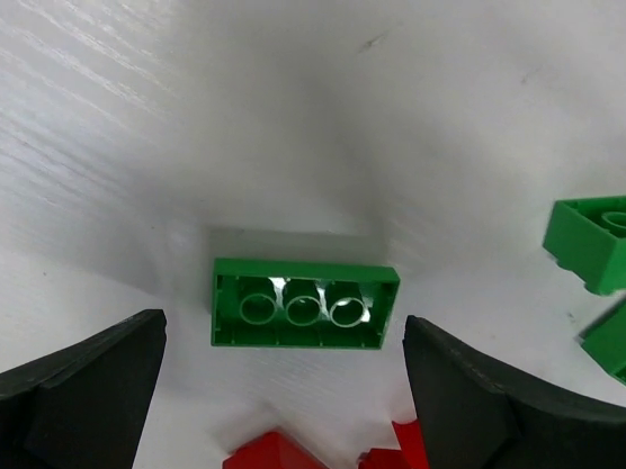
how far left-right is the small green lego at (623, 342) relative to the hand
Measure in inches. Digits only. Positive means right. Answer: +5.4
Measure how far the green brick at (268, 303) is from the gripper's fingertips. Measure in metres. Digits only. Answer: 0.010
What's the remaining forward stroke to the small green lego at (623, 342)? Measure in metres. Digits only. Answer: 0.010
